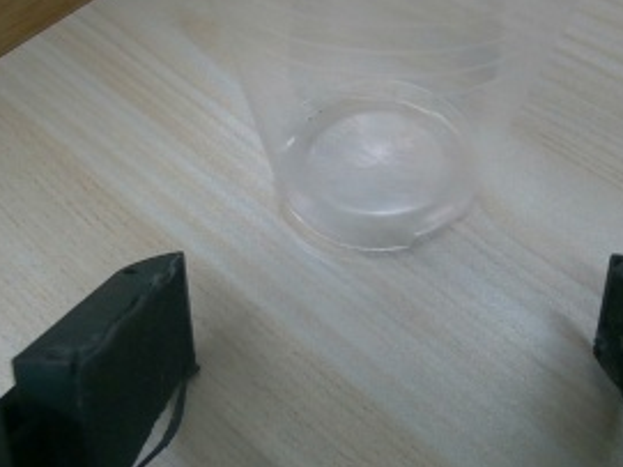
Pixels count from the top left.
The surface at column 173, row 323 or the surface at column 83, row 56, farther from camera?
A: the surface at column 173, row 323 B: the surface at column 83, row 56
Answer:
B
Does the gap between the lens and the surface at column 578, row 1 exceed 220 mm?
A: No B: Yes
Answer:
A
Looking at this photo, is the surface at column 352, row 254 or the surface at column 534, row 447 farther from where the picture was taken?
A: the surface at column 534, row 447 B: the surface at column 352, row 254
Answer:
B
